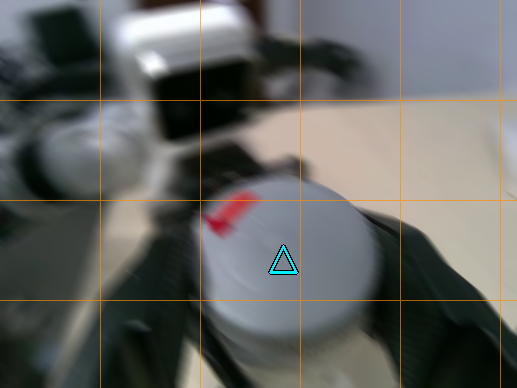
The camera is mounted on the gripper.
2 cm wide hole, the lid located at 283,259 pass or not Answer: no
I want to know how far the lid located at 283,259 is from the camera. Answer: 7.4 cm
